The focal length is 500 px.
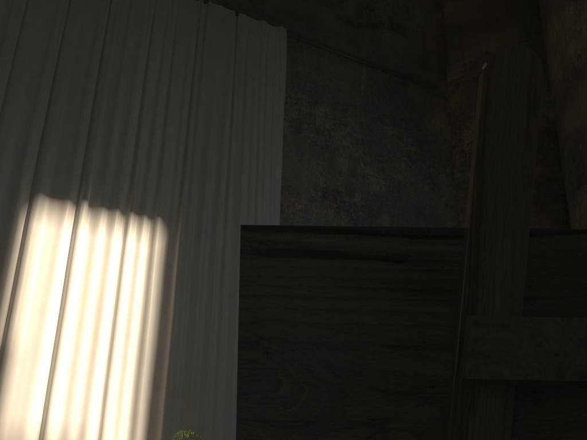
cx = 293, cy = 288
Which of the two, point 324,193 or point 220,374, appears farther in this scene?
point 324,193

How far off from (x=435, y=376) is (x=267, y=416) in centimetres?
14

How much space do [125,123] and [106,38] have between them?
145 cm

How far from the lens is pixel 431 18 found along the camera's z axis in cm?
1151

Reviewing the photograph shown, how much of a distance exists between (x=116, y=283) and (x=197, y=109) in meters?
3.18

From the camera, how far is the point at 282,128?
8.79 m

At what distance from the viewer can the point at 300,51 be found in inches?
378

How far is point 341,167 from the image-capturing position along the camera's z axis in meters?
9.30

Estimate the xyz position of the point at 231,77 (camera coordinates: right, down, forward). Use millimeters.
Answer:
(-1054, -3602, 8616)

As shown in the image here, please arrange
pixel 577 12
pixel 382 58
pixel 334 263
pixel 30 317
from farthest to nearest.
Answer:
pixel 382 58
pixel 577 12
pixel 30 317
pixel 334 263

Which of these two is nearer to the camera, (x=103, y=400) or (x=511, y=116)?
(x=511, y=116)

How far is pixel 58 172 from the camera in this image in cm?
698

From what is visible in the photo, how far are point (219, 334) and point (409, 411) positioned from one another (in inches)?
277

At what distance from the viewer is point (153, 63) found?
8025 mm

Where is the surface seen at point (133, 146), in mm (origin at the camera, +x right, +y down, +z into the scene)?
(-2413, -2127, 7588)

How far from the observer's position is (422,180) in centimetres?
1008

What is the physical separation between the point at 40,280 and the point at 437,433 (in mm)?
7022

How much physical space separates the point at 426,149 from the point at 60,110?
6.83 m

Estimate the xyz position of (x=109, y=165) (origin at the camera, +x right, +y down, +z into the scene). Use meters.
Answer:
(-2.67, -1.78, 7.29)

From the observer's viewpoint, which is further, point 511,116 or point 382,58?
point 382,58

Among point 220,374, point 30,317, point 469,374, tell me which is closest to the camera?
point 469,374

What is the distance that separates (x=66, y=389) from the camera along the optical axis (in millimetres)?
6373

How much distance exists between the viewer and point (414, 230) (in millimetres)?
405
